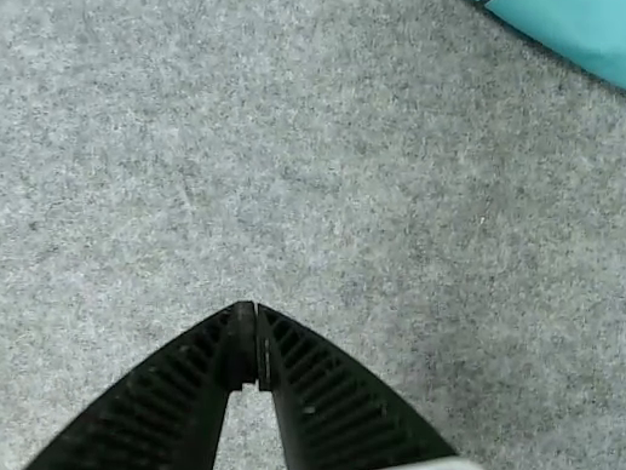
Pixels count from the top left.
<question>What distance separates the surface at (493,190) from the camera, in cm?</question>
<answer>The surface at (493,190) sits 25.8 cm from the camera.</answer>
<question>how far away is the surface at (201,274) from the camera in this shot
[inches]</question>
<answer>Relative to the camera, the surface at (201,274) sits at a depth of 9.9 in.</answer>
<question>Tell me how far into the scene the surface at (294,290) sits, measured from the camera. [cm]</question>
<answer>In this image, the depth of the surface at (294,290) is roughly 25.7 cm.</answer>
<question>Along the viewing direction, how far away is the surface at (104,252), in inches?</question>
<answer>In camera coordinates, the surface at (104,252) has a depth of 9.7 in.</answer>
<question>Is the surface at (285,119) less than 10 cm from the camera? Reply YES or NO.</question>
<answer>NO</answer>
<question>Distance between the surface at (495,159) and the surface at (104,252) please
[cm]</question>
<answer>The actual distance between the surface at (495,159) and the surface at (104,252) is close to 18.3 cm.</answer>
